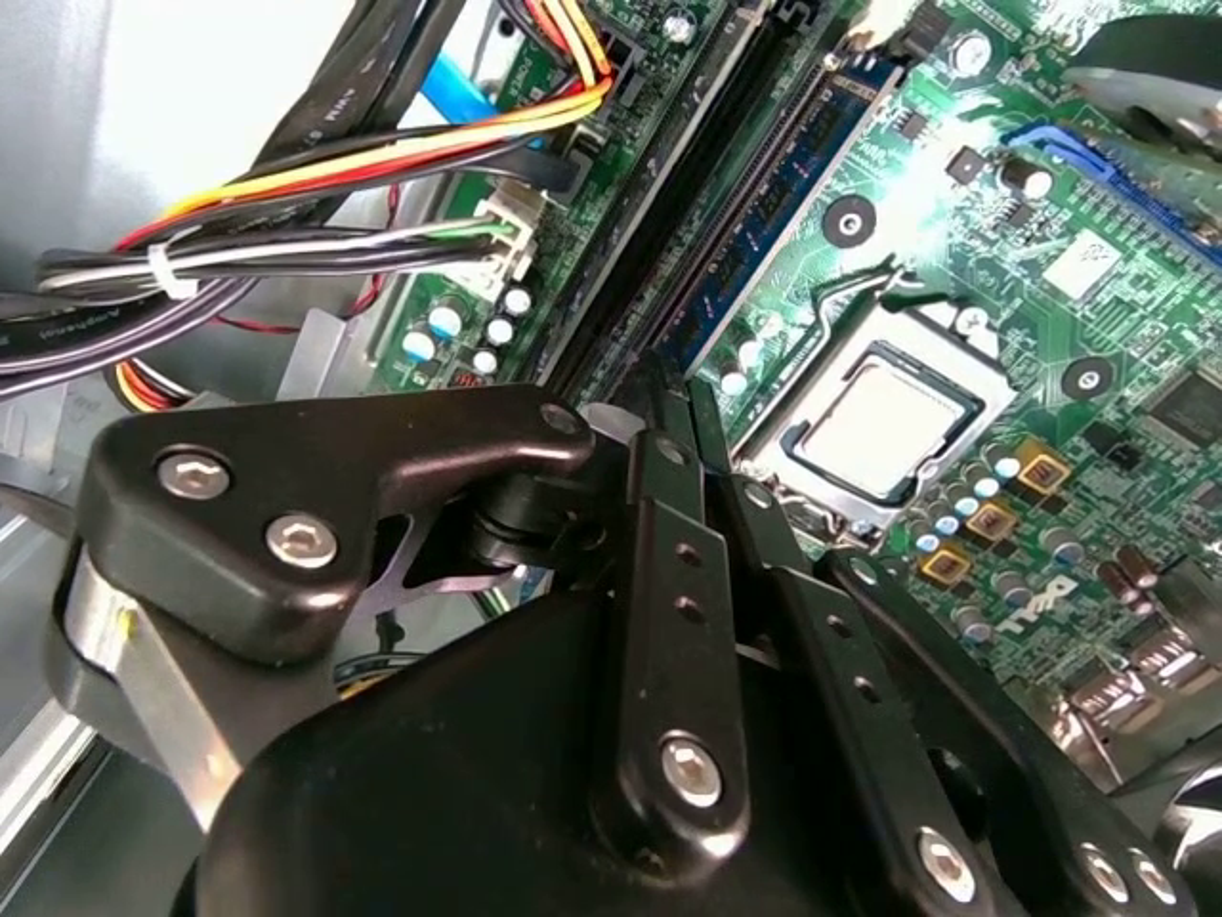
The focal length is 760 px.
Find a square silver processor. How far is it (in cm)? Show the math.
Location: (888, 402)
Opposite edges: (808, 497), (954, 328)
Span in pixels = sqrt((954 - 808)**2 + (497 - 328)**2) = 223 px
Actual span ~ 5.6 cm
Depth = focal length * actual span / span in pixels = 760 * 5.6 / 223 = 19.1 cm
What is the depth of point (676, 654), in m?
0.079
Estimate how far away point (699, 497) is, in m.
0.117
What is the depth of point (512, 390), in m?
0.119
